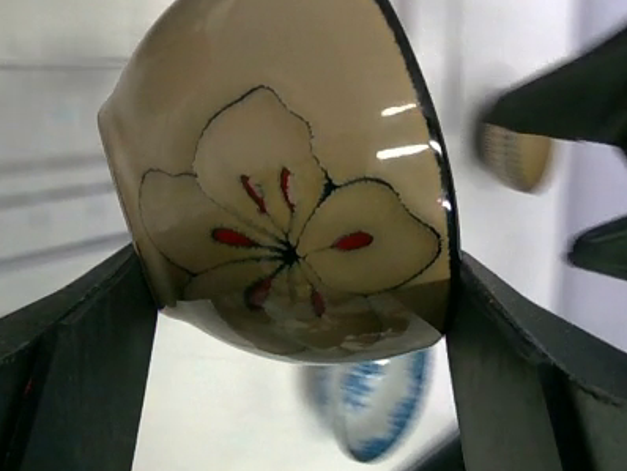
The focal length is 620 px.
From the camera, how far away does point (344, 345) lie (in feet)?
0.427

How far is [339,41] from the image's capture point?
4.37 inches

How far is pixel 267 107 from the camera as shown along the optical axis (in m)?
0.111

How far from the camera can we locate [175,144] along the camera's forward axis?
0.118m

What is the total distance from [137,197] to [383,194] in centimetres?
5.0

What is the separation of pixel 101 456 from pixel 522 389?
0.070m

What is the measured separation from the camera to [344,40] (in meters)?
0.111

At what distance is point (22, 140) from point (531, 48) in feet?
1.949

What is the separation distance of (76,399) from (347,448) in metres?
0.396

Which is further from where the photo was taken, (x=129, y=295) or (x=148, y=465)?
(x=148, y=465)

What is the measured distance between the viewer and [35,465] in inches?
3.32

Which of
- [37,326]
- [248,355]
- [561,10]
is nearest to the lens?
[37,326]

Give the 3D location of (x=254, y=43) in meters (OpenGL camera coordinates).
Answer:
(-0.011, 0.036, -0.113)

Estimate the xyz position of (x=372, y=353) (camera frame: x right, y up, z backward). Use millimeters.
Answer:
(13, -25, -135)

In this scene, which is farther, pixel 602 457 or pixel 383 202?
pixel 383 202

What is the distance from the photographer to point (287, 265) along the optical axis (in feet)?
0.387

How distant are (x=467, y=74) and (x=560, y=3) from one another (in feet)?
0.825

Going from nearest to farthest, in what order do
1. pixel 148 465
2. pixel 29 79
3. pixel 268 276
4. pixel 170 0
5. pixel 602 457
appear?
1. pixel 602 457
2. pixel 268 276
3. pixel 29 79
4. pixel 170 0
5. pixel 148 465

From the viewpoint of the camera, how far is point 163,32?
0.405 feet

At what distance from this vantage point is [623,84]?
0.244 metres

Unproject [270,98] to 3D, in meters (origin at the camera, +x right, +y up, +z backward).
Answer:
(-0.008, 0.025, -0.111)

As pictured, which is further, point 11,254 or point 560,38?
point 560,38
